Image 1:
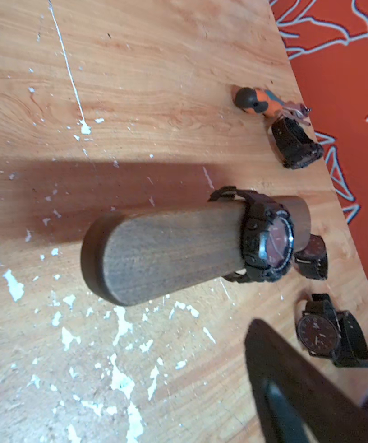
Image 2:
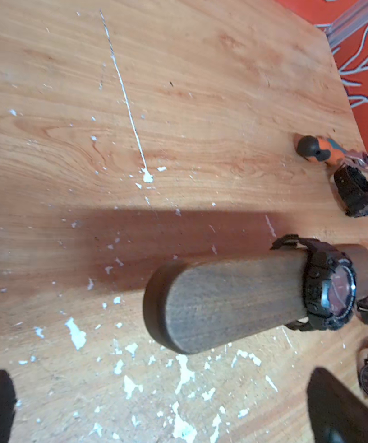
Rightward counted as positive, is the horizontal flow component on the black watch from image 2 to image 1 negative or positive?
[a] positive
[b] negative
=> [b]
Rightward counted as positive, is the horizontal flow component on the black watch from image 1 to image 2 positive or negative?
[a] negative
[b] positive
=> [b]
